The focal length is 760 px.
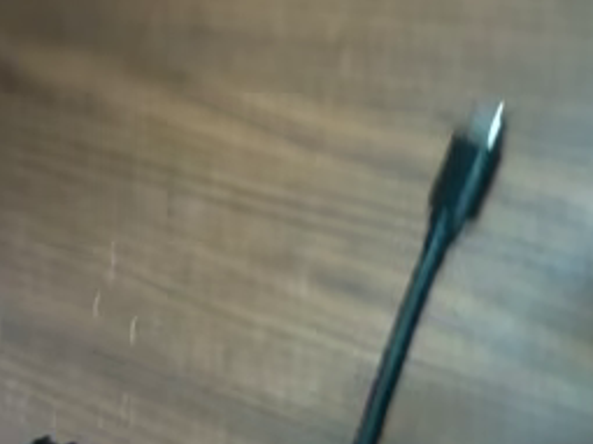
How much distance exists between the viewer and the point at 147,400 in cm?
20.2

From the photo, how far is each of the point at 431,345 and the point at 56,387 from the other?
0.337ft

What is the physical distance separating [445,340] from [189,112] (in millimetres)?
90

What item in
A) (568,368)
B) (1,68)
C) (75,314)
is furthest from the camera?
(1,68)

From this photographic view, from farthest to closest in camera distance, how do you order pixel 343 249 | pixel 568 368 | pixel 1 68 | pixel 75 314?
pixel 1 68 → pixel 75 314 → pixel 343 249 → pixel 568 368

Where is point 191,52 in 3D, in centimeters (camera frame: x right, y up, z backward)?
(-2.6, 4.5, -20.8)

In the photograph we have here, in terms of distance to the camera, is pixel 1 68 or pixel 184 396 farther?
pixel 1 68

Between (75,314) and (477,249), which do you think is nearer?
(477,249)

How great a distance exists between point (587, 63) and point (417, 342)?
7.5 centimetres

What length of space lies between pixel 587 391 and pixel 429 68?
0.274 feet

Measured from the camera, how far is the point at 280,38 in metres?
0.197

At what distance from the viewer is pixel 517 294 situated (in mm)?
163

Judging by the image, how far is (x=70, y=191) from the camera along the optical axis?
220mm

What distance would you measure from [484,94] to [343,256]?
0.051 metres

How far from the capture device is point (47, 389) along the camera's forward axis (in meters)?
0.216

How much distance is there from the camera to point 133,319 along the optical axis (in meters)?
0.207

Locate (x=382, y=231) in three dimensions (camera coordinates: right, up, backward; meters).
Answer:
(0.021, -0.002, -0.179)

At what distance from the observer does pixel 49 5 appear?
231mm

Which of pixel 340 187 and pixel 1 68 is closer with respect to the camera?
pixel 340 187

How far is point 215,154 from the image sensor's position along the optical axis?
7.94 inches

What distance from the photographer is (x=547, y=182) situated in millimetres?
163

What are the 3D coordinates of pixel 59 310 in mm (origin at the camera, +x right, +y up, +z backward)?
(-61, -23, -217)

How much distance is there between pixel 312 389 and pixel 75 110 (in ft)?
0.338
